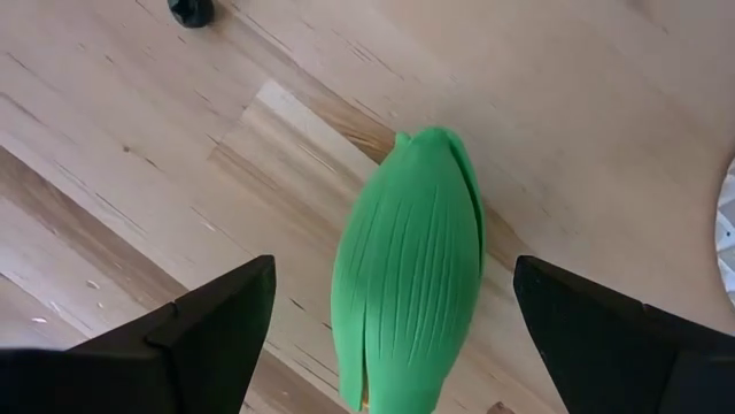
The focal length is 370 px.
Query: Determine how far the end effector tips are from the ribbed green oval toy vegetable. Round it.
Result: 1 cm
